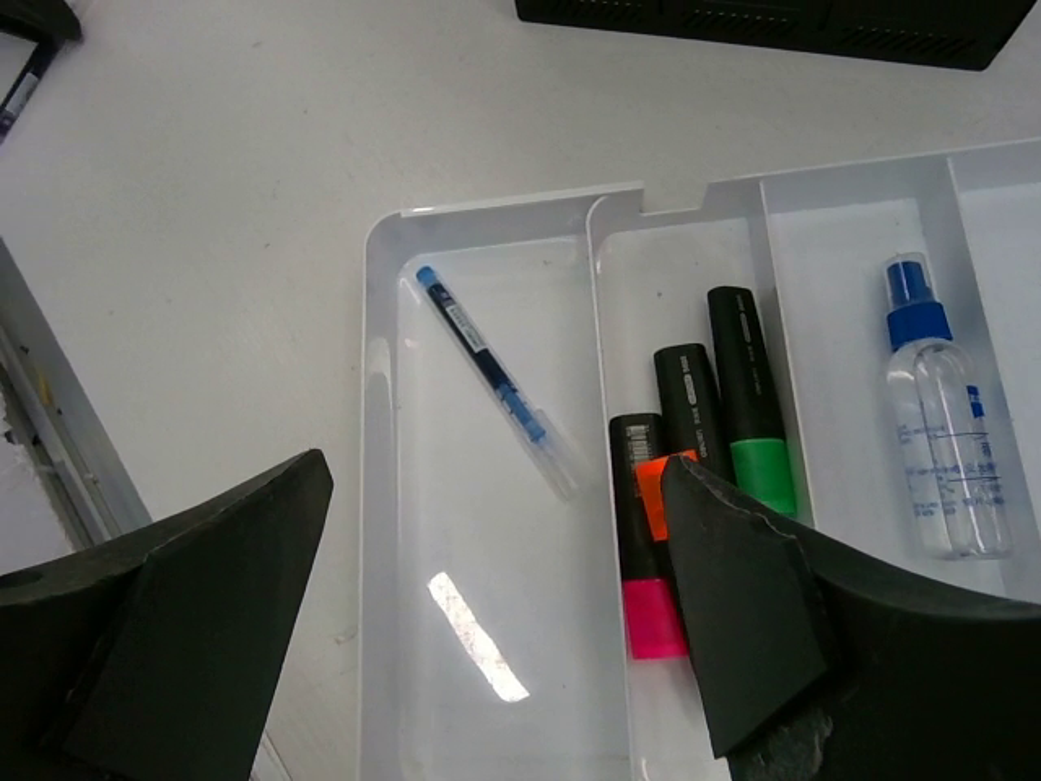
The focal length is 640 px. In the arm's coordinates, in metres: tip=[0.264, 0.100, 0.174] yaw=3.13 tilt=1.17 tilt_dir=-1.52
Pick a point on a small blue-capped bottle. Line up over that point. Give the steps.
Small blue-capped bottle: at (952, 472)
Where the gripper would land: (554, 527)
Gap right in the image: about 0.162 m
Gap up in the image: about 0.018 m
Image right, in the arm's axes = (cos(yaw), sin(yaw)) = (cos(3.13), sin(3.13)) = (-1.000, 0.012)
Image up, in the arm's axes = (-sin(yaw), cos(yaw)) = (-0.012, -1.000)
Move = gap right * image right + gap up * image up = 0.162 * (-1.000, 0.012) + 0.018 * (-0.012, -1.000) = (-0.162, -0.016) m
Goal = tip + move = (0.264, 0.100) + (-0.162, -0.016) = (0.102, 0.084) m
Distance to move = sqrt((-0.162)^2 + (-0.016)^2) = 0.163 m
Lined up already (within 0.02 m)? 0.163 >= 0.02, so no
